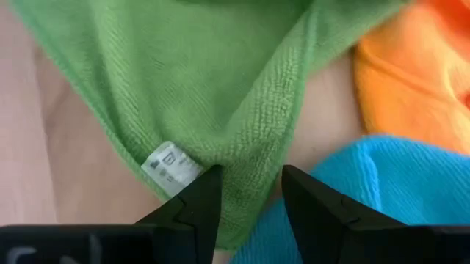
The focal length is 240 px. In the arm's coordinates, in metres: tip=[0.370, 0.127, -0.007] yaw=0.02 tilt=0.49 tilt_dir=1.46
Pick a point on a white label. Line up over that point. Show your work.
White label: at (170, 169)
Going straight down, the gripper lands at: (255, 173)
Gap right in the image ≈ -0.037 m
Gap up in the image ≈ 0.003 m
Image right, in the arm's axes = (cos(yaw), sin(yaw)) = (cos(0.02), sin(0.02)) = (1.000, 0.020)
Image up, in the arm's axes = (-sin(yaw), cos(yaw)) = (-0.020, 1.000)
Move = gap right × image right + gap up × image up = -0.037 × (1.000, 0.020) + 0.003 × (-0.020, 1.000) = (-0.037, 0.002) m
Target = tip + move = (0.370, 0.127) + (-0.037, 0.002) = (0.333, 0.129) m
Length of the move = √((-0.037)² + 0.002²) = 0.037 m
Lined up before moving (within 0.02 m)? 0.037 ≥ 0.02, so no
